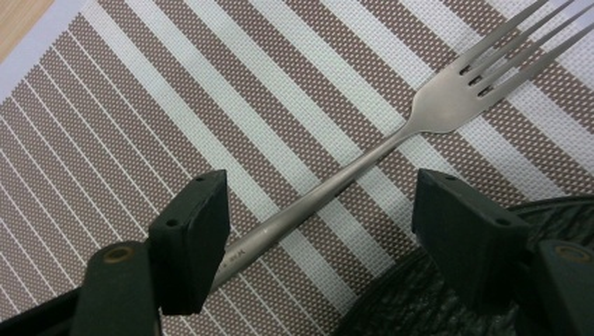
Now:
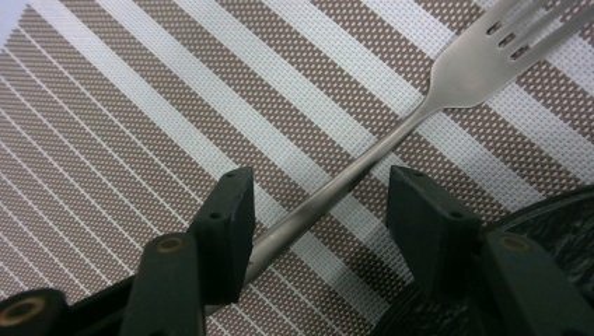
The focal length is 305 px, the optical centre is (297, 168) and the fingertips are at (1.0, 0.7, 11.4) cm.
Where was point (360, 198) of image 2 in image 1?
[346, 203]
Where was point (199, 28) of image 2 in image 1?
[217, 41]
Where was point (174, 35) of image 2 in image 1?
[195, 44]
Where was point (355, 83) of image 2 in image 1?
[349, 104]
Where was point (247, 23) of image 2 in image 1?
[258, 40]
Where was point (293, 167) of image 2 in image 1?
[289, 171]
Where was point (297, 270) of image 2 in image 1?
[283, 264]
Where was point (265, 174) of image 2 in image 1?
[264, 174]
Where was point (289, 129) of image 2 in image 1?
[289, 137]
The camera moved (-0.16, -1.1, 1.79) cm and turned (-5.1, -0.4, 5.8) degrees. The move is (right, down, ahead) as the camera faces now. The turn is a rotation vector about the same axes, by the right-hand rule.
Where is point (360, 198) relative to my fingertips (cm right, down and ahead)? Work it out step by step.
In image 1: (346, 203)
Lens distortion: small
Corrected for the turn = (346, 203) rotated by (5.1, 0.4, -5.8) degrees = (350, 171)
Shift in y = 171 - 198 = -27 px
Pixels from centre = 171 - 168 = 3 px
Depth = (focal length * move down - pixels from centre * move ahead) / shift = (305 * (-1.1) - 3 * 1.79) / (-27) = (-335.5 - 5.37) / (-27) = -340.87 / (-27) = 12.6 cm
Right of the camera = (x - centre x) * depth / focal length = (360 - 297) * 12.6 / 305 = 2.6 cm
Down from the camera = (y - centre y) * depth / focal length = (198 - 168) * 12.6 / 305 = 1.2 cm
Offset = (right, down, depth) - fingertips = (2.6, 1.2, 12.6) - (1.0, 0.7, 11.4) = (1.6, 0.5, 1.2) cm
Between the fingers? maybe
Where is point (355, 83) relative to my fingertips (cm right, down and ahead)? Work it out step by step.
In image 1: (349, 104)
Lens distortion: small
Corrected for the turn = (349, 104) rotated by (5.1, 0.4, -5.8) degrees = (344, 70)
Shift in y = 70 - 83 = -13 px
Pixels from centre = 70 - 168 = -98 px
Depth = (focal length * move down - pixels from centre * move ahead) / shift = (305 * (-1.1) - (-98) * 1.79) / (-13) = (-335.5 - (-175.42)) / (-13) = -160.08 / (-13) = 12.3 cm
Right of the camera = (x - centre x) * depth / focal length = (355 - 297) * 12.3 / 305 = 2.3 cm
Down from the camera = (y - centre y) * depth / focal length = (83 - 168) * 12.3 / 305 = -3.4 cm
Offset = (right, down, depth) - fingertips = (2.3, -3.4, 12.3) - (1.0, 0.7, 11.4) = (1.3, -4.1, 0.9) cm
Between the fingers? no
